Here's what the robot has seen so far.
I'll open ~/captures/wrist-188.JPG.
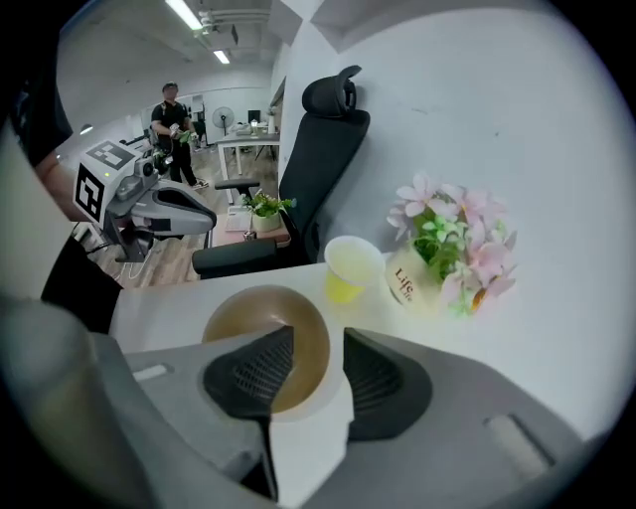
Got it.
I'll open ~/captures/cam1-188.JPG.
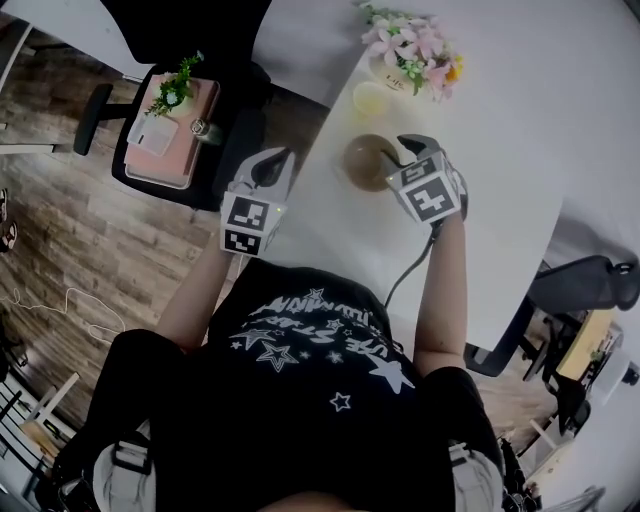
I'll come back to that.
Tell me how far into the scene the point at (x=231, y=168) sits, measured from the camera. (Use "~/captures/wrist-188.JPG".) Roughly 2.64 metres.
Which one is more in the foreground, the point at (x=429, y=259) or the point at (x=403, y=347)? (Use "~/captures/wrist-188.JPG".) The point at (x=403, y=347).
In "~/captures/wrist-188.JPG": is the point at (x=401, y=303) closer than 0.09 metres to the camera Nope.
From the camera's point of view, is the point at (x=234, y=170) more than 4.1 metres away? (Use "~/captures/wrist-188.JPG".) Nope.
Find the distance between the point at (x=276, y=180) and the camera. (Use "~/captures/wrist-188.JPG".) Roughly 2.40 metres.
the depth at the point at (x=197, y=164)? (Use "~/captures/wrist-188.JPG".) Roughly 2.73 metres.
